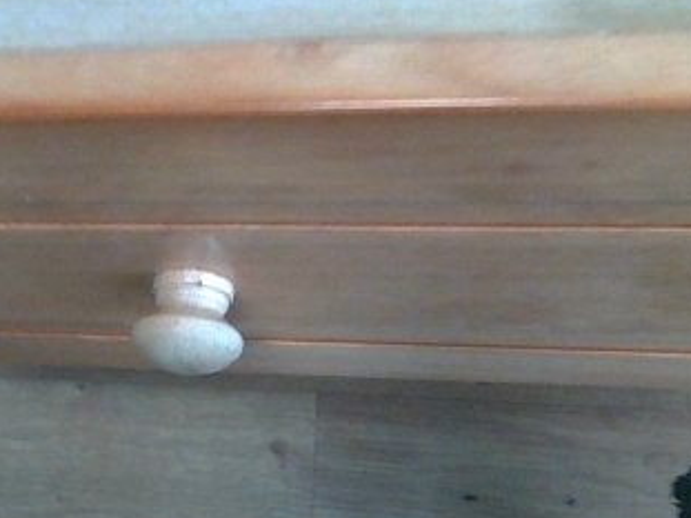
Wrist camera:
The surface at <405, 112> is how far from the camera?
about 13.6 cm
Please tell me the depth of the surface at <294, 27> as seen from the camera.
about 27.6 cm
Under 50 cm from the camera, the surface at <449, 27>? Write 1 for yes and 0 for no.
1
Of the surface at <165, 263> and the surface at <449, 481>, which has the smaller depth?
the surface at <165, 263>
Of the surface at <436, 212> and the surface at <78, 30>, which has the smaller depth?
the surface at <436, 212>
